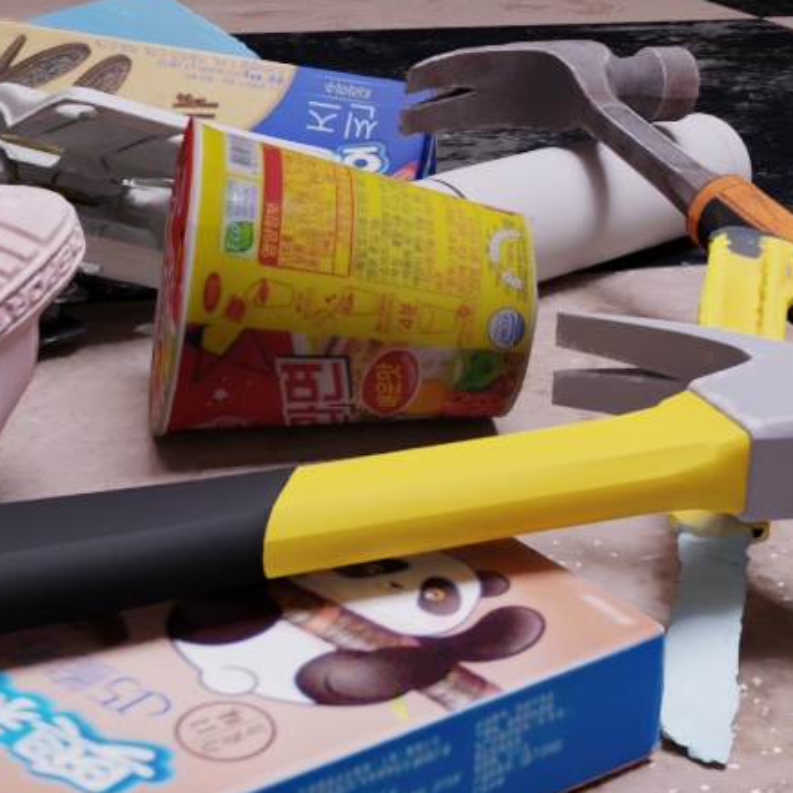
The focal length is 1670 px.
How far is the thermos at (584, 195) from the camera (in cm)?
68.5
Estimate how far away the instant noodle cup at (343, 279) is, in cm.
52.5
